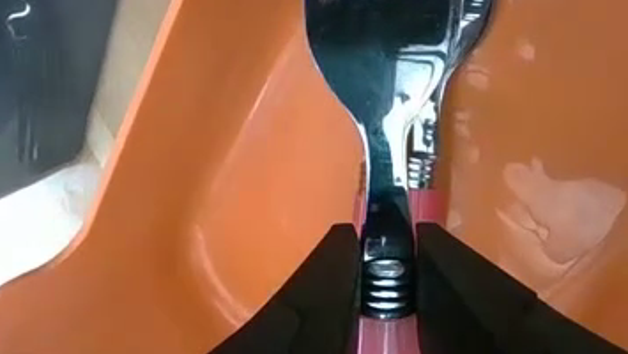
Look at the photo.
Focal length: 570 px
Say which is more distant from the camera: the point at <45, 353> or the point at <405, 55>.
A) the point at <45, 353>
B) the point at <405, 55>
A
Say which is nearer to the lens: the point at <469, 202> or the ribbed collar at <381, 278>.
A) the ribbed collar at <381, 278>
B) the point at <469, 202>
A
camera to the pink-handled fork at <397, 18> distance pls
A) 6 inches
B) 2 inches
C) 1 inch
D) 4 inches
D
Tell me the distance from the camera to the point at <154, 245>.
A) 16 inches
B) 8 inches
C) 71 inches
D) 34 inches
B
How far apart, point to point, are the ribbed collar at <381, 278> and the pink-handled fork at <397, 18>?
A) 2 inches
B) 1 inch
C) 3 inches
A
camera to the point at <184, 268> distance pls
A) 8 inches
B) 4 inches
A
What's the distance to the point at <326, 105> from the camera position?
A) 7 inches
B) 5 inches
A
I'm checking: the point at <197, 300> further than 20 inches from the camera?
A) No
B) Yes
A
